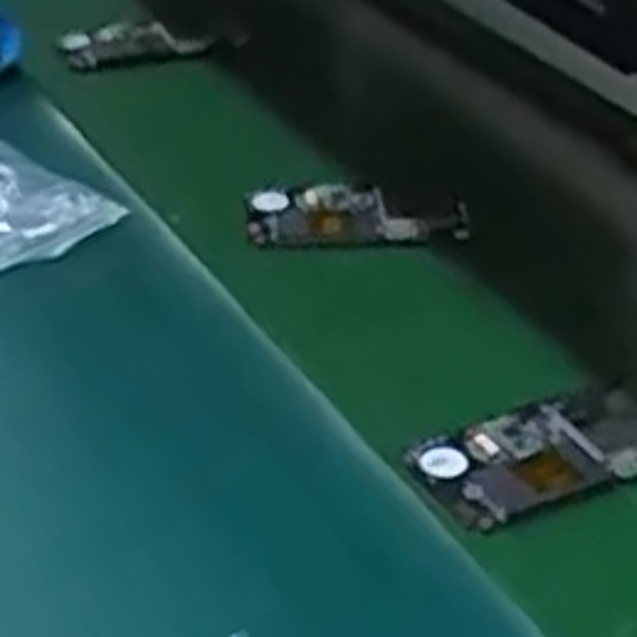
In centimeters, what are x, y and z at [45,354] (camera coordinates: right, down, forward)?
(-12.6, 1.7, 70.0)

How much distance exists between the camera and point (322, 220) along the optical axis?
2.745 ft

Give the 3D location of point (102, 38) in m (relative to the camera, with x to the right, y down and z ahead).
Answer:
(-0.148, -0.192, 1.050)

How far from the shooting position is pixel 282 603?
1.831ft

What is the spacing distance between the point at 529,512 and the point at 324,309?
198 mm

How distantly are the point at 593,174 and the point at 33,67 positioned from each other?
14.22 inches

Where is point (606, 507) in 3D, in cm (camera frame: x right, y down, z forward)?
(12.1, 7.9, 61.8)

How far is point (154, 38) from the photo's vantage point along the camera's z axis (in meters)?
1.077

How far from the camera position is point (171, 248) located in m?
0.769

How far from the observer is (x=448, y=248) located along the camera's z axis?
0.841m

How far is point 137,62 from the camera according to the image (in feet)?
3.395

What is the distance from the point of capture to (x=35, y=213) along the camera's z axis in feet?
2.594

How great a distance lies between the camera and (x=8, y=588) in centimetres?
57.3

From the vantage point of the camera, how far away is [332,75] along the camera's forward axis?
153.2 cm
